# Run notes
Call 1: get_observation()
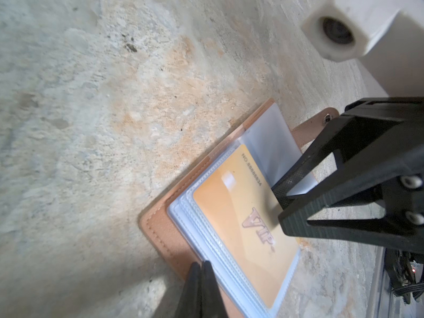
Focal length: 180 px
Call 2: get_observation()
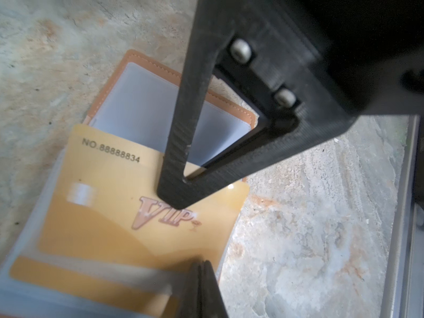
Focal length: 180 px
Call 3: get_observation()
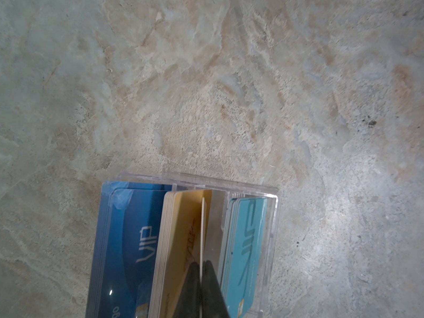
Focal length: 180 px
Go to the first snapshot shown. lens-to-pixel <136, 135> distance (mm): 96
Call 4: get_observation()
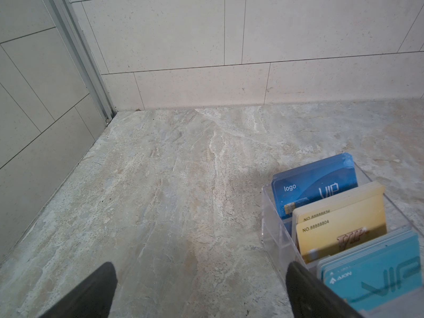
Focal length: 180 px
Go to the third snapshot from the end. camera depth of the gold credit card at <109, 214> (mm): 79
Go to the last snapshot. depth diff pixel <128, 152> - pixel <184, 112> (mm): -93
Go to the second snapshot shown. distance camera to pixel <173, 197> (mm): 80
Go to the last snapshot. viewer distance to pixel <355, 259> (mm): 136
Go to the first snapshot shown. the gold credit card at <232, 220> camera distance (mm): 107
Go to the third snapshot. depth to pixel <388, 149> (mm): 162
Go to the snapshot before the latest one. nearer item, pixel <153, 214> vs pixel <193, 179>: pixel <153, 214>
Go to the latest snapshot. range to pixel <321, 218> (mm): 153
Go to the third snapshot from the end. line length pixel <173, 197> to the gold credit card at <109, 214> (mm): 31
